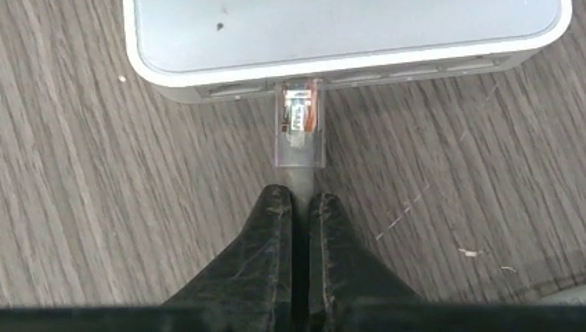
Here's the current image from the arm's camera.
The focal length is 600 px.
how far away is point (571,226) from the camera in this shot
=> about 15.2 centimeters
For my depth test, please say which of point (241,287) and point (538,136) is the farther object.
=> point (538,136)
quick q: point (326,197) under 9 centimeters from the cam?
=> nope
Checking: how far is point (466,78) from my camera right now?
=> about 15.5 centimeters
